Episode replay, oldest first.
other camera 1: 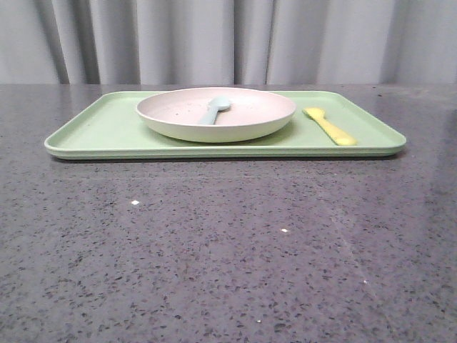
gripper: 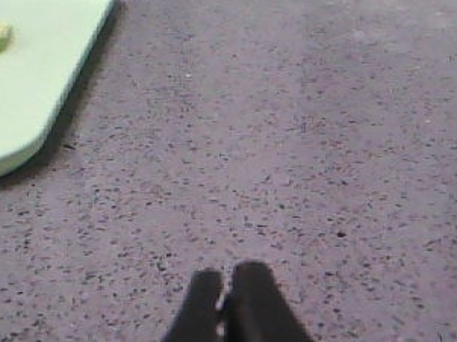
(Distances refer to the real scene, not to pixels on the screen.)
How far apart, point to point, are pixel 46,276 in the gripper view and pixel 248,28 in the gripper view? 10.3 inches
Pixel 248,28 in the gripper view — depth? 18.4 inches
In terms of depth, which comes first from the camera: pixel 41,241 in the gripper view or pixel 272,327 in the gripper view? pixel 272,327 in the gripper view
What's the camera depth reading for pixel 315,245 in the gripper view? 10.7 inches
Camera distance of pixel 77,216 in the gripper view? 11.0 inches
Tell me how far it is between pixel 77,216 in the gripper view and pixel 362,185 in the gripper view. 4.6 inches
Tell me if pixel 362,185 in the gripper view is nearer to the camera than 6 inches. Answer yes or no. no
